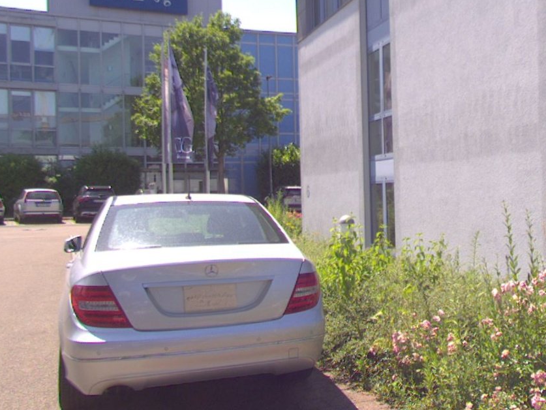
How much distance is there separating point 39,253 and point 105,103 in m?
26.4

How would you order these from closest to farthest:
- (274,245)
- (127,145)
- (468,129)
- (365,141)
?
(274,245) → (468,129) → (365,141) → (127,145)

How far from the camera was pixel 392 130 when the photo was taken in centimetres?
1425

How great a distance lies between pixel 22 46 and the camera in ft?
130

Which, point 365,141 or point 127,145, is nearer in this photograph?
point 365,141

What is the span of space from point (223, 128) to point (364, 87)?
1843cm

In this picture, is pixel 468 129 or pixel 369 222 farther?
pixel 369 222

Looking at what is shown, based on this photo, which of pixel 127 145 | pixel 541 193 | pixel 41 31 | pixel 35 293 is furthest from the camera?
pixel 127 145

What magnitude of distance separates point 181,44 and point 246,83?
377 cm

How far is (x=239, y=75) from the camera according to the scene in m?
35.1

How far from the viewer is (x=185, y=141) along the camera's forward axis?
21334 mm

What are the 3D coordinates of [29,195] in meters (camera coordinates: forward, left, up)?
(30.47, 10.36, 0.44)

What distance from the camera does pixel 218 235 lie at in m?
4.59

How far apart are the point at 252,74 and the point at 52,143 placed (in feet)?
41.9

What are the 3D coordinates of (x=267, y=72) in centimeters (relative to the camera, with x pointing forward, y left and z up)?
(4375, 26, 858)

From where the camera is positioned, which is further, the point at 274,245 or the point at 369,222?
the point at 369,222

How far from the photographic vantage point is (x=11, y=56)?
39.3 metres

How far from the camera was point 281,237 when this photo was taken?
4.74 m

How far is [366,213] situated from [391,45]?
13.8ft

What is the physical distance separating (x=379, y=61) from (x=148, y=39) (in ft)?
95.2

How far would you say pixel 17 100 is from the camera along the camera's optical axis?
39.4 m

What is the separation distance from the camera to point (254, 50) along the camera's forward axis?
43544mm

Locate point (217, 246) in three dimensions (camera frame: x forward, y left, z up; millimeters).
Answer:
(4452, 346, -262)
